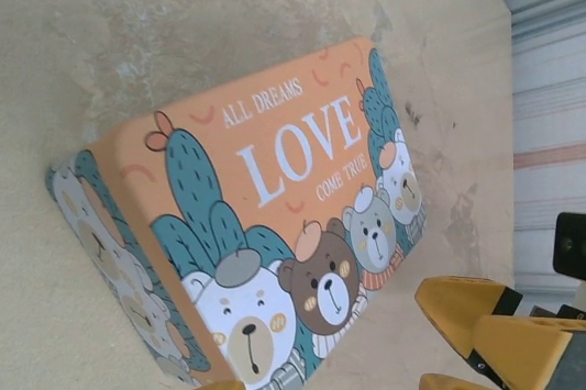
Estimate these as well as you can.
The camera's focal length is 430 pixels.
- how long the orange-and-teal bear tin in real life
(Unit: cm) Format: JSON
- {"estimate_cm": 18.2}
